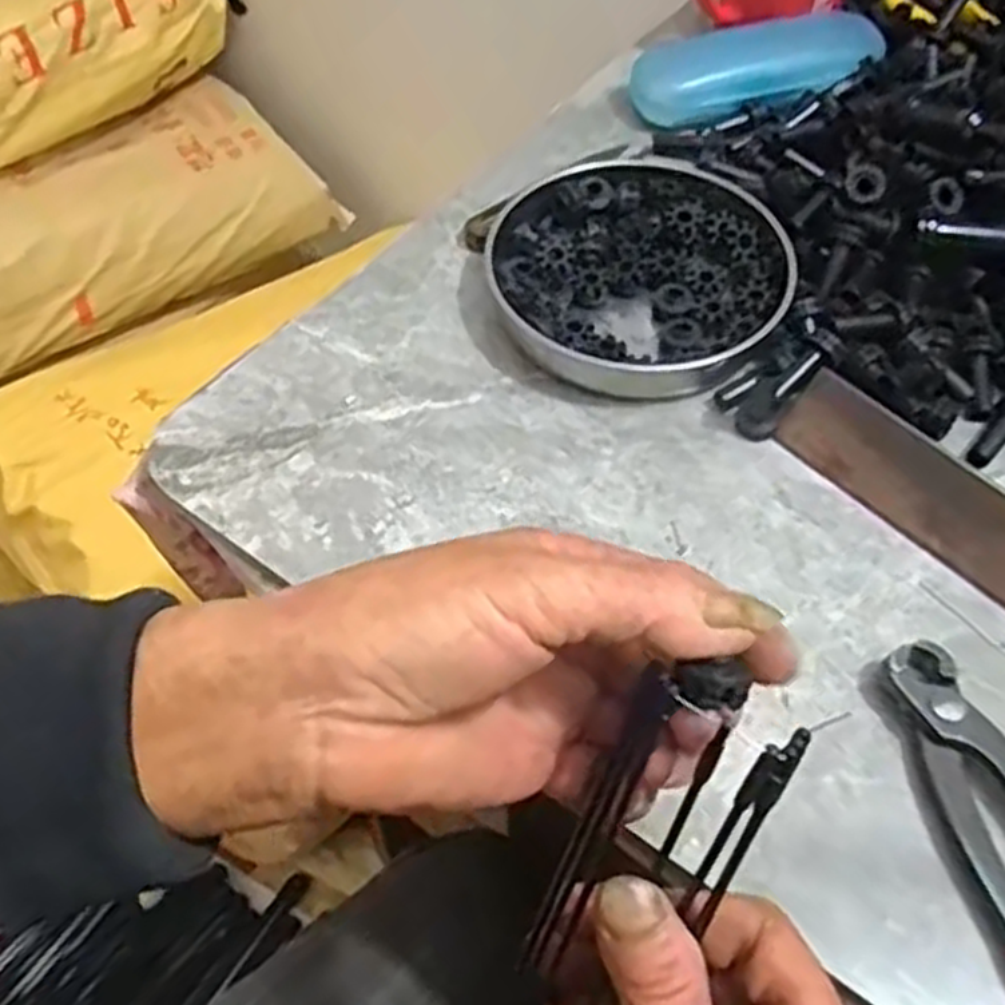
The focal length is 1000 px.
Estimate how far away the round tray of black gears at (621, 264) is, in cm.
47.5
